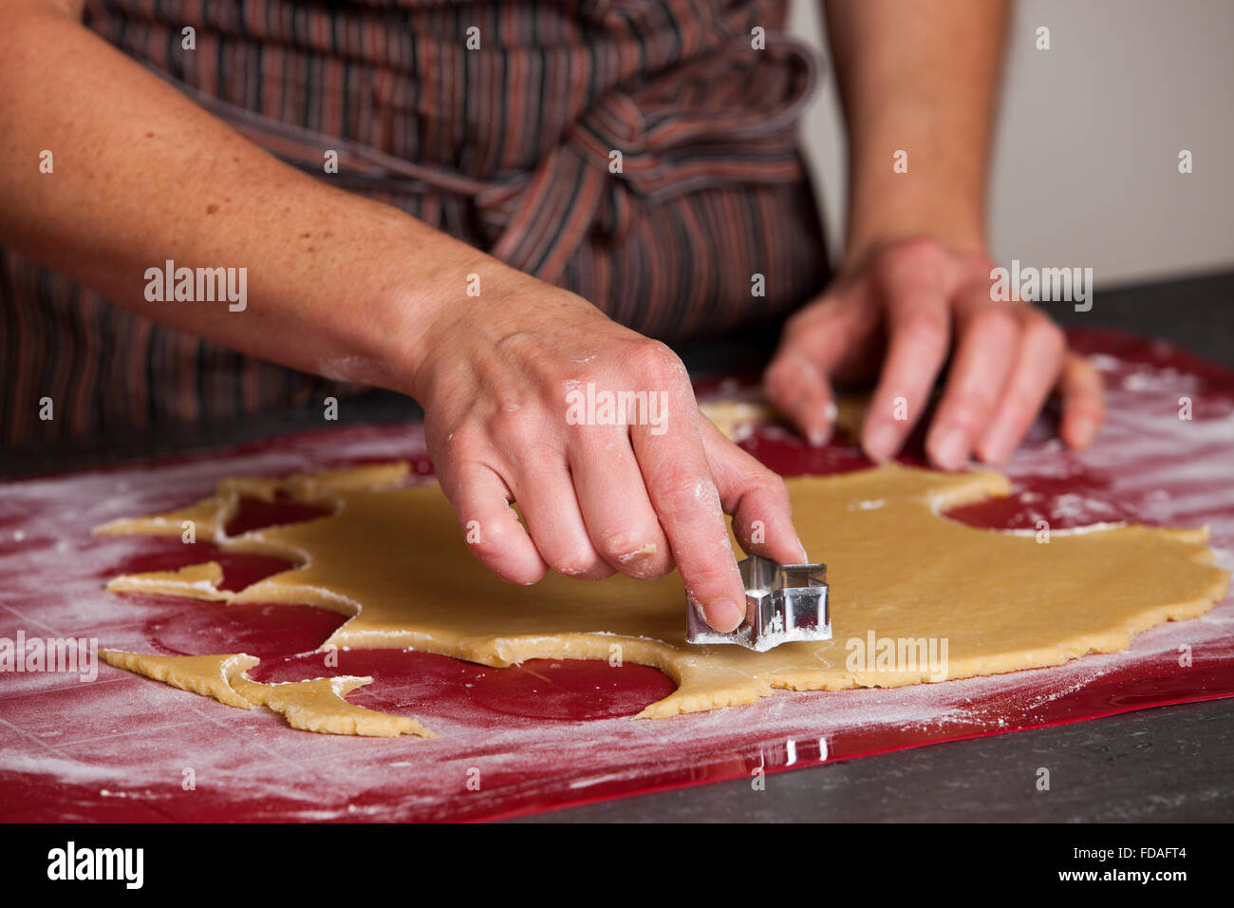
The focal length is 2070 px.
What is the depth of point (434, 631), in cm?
67.2
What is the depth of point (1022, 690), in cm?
64.1
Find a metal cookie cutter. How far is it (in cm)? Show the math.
Pixel: (773, 607)
Opposite edges: (686, 633), (828, 588)
Span in the image = sqrt((828 - 686)^2 + (633 - 588)^2) = 149 px
Actual span ≈ 4.6 cm
Depth = focal length * actual span / span in the image = 2070 * 4.6 / 149 = 63.9 cm
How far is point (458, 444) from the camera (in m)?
0.634
